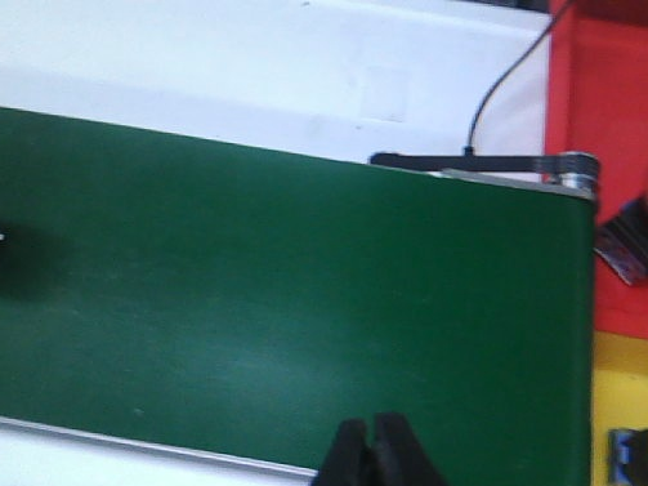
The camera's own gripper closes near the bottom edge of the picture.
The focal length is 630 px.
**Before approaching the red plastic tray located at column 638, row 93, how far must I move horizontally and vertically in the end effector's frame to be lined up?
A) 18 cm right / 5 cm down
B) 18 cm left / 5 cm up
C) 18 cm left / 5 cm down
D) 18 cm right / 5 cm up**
D)

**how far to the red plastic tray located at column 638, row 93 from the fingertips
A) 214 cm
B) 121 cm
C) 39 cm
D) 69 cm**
C)

